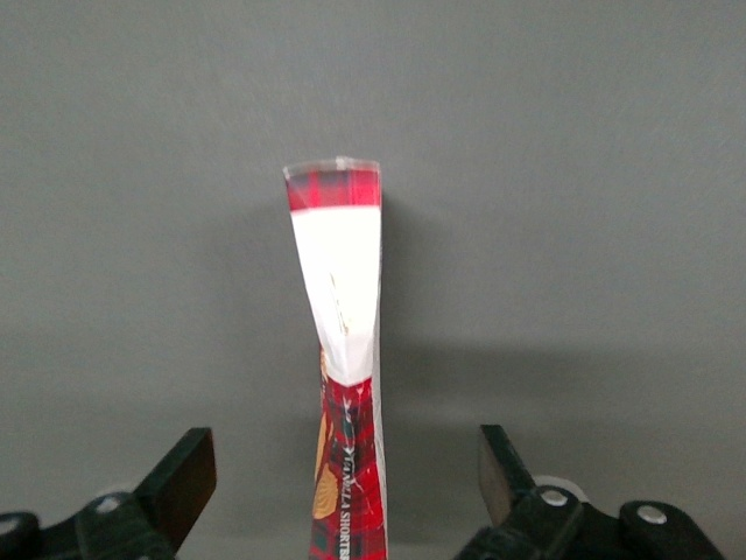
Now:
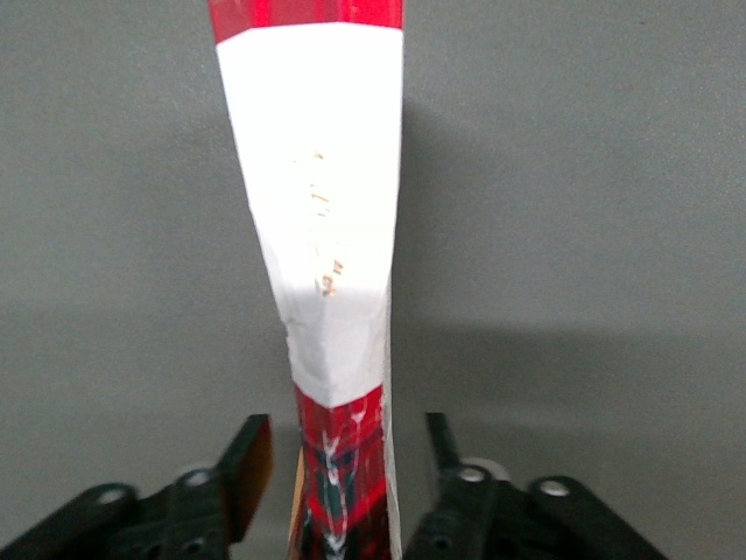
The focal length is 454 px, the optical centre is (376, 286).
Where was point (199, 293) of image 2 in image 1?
[252, 321]
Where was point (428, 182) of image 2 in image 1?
[405, 248]
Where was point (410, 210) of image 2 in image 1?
[394, 266]
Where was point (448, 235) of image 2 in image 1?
[418, 282]
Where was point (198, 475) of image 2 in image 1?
on the gripper
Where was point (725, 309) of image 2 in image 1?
[602, 331]
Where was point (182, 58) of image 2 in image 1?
[243, 168]
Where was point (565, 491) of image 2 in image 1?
on the gripper
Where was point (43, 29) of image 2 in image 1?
[154, 150]
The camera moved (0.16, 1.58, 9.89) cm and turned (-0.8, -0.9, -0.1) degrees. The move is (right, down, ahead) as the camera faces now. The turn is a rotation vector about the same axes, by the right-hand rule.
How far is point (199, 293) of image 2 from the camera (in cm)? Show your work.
In image 1: (252, 321)
Lens distortion: small
With the camera's turn undone = (252, 321) rotated by (0.8, 0.9, 0.1) degrees = (260, 314)
Disparity in x = 260 - 199 = 61 px
Pixels from centre = 260 - 376 = -116 px
Depth = (focal length × move right - pixels from centre × move ahead) / disparity = (454 × 0.16 - (-116) × 9.89) / 61 = (72.64 - (-1147.24)) / 61 = 1219.88 / 61 = 20.0 cm
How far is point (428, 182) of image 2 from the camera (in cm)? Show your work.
In image 1: (405, 248)
Lens distortion: small
With the camera's turn undone = (405, 248) rotated by (0.8, 0.9, 0.1) degrees = (412, 242)
Disparity in y = 242 - 182 = 60 px
Pixels from centre = 242 - 286 = -44 px
Depth = (focal length × move down - pixels from centre × move ahead) / disparity = (454 × 1.58 - (-44) × 9.89) / 60 = (717.32 - (-435.16)) / 60 = 1152.48 / 60 = 19.2 cm
